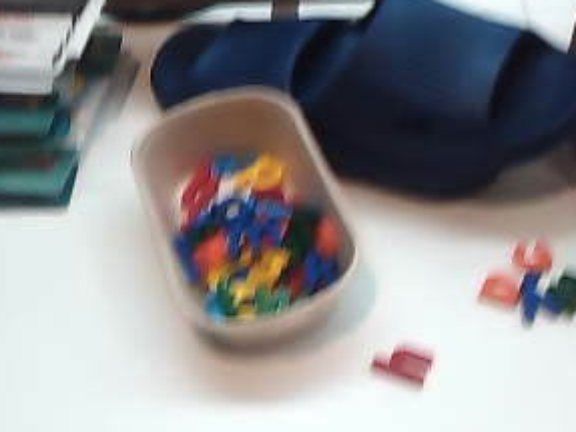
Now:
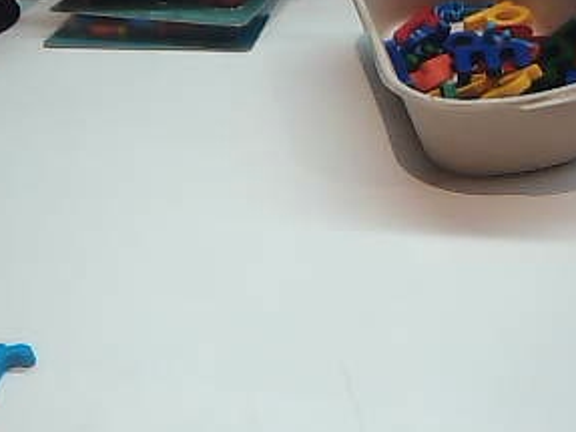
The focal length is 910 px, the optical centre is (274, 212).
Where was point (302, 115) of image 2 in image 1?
[117, 286]
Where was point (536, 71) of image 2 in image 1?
[286, 252]
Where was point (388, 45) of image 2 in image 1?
[176, 237]
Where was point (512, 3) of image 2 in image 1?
[270, 158]
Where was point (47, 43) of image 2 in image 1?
out of view
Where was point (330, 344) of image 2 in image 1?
out of view
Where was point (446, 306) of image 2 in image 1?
out of view
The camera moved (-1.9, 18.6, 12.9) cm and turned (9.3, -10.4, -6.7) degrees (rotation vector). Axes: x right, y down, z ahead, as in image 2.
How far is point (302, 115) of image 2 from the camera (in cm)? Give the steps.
Match in image 1: (117, 286)
Lens distortion: small
Corrected for the turn = (117, 286) rotated by (-9.3, 10.4, 6.7) degrees = (266, 426)
Shift in y = 426 - 115 = 311 px
Pixels from centre = 426 - 212 = 214 px
Depth = (focal length · move down - pixels from centre · move ahead) / shift = (910 · 18.6 - 214 · 12.9) / 311 = (16926 - 2760.6) / 311 = 14165.4 / 311 = 45.5 cm
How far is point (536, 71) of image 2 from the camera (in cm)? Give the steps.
Match in image 1: (286, 252)
Lens distortion: small
Corrected for the turn = (286, 252) rotated by (-9.3, 10.4, 6.7) degrees = (442, 416)
Shift in y = 416 - 71 = 345 px
Pixels from centre = 416 - 212 = 204 px
Depth = (focal length · move down - pixels from centre · move ahead) / shift = (910 · 18.6 - 204 · 12.9) / 345 = (16926 - 2631.6) / 345 = 14294.4 / 345 = 41.4 cm
